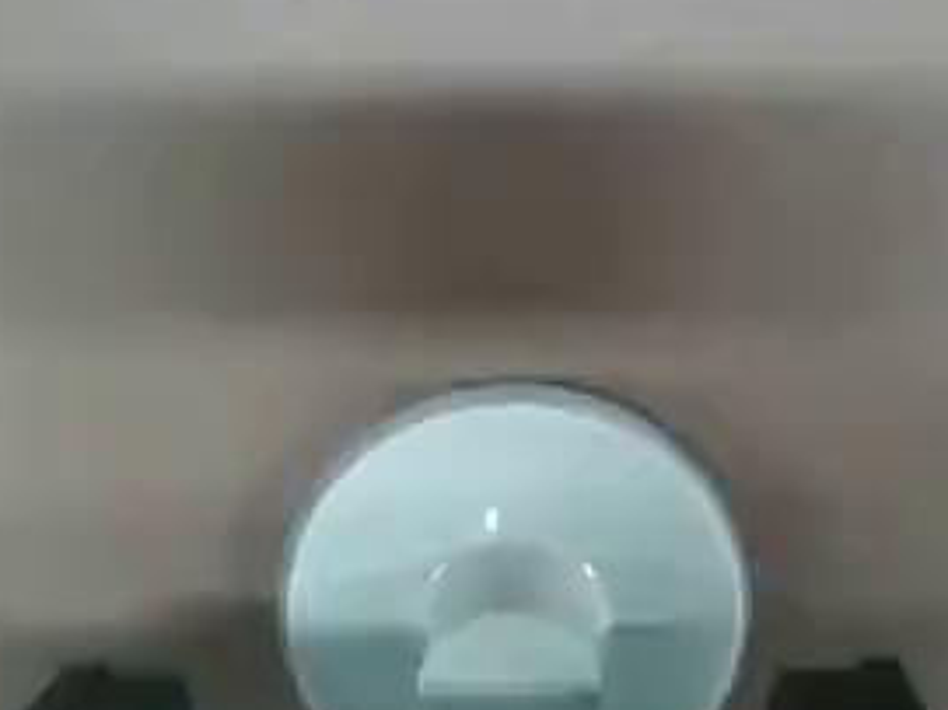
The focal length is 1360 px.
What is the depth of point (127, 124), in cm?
16.7
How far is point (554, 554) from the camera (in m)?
0.168
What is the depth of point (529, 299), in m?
0.173
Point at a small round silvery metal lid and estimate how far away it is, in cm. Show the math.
Location: (512, 571)
Opposite edges: (285, 603), (746, 603)
Span in pixels = 746 - 285 = 461 px
Physical span ≈ 5.8 cm
Distance from the camera = focal length · physical span / span in pixels = 1360 · 5.8 / 461 = 17.1 cm
